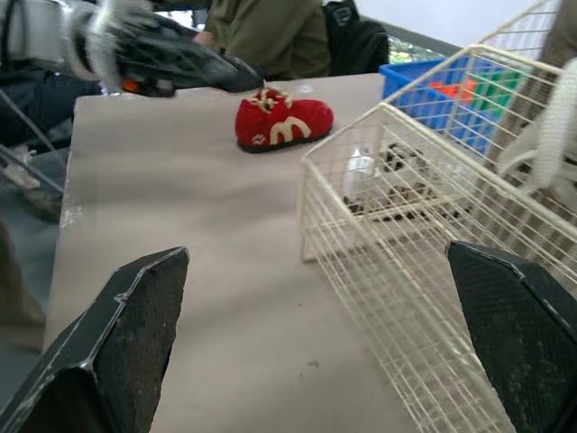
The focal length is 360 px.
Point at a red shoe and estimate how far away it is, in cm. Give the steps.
Pixel: (273, 122)
Edges: (235, 125), (329, 108)
Size in pixels = sqrt((329 - 235)^2 + (125 - 108)^2) = 96 px
Physical size: about 13.2 cm
Distance from the camera = focal length * physical size / size in pixels = 360 * 13.2 / 96 = 49.5 cm
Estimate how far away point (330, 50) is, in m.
0.941
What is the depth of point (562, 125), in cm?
17.1
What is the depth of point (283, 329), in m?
0.265
